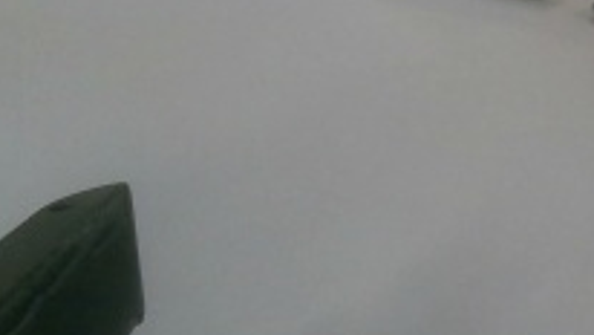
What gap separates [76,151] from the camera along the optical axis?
0.585 feet

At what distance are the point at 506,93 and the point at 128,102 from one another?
0.402 ft

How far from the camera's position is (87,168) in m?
0.174

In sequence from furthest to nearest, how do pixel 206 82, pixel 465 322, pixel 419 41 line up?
pixel 419 41 > pixel 206 82 > pixel 465 322

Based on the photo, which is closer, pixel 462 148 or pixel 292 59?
pixel 462 148

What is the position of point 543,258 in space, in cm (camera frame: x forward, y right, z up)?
(16.3, 6.6, -2.4)

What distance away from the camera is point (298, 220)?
167 mm

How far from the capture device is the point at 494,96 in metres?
0.206

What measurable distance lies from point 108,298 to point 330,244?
0.085 meters

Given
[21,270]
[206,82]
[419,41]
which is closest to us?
[21,270]

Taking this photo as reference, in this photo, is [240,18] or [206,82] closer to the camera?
[206,82]

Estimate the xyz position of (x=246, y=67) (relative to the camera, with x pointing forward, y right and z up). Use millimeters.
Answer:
(207, -16, 32)

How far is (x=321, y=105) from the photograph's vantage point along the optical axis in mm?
198

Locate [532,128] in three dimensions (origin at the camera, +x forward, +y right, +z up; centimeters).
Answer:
(19.7, 7.6, 1.3)

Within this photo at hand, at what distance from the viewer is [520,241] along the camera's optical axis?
166mm

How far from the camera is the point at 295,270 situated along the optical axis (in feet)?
0.513

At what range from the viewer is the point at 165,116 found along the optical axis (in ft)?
0.623

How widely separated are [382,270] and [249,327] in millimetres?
36

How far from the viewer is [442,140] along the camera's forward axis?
19.1cm

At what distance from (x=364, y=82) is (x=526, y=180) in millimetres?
61

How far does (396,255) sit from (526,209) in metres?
0.043
